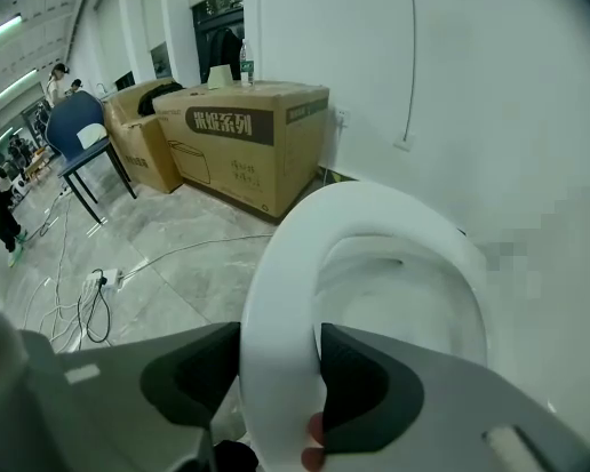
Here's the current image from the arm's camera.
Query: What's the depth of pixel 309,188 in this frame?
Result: About 105.8 centimeters
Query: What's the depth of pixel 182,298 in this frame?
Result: About 58.1 centimeters
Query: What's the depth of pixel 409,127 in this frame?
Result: About 67.9 centimeters
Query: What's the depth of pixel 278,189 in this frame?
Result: About 68.1 centimeters
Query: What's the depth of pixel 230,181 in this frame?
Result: About 77.8 centimeters
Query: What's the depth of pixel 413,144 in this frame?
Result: About 72.3 centimeters
